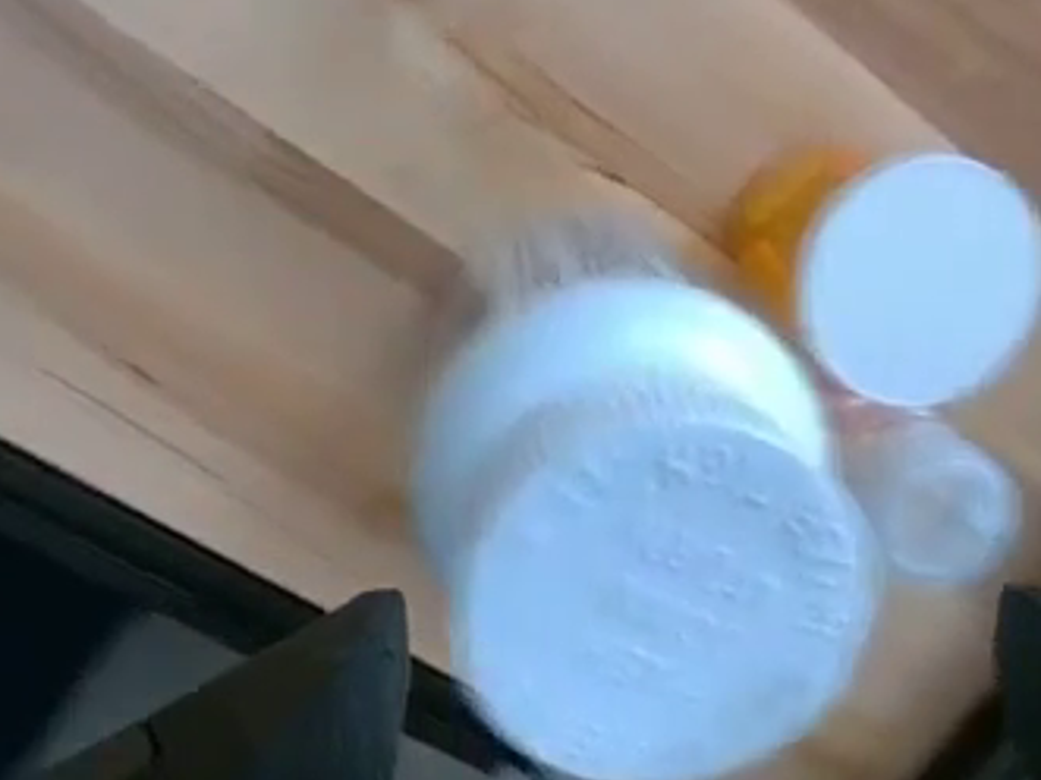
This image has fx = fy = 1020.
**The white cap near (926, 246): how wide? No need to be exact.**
4 cm.

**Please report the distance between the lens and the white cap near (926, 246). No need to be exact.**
18 cm.

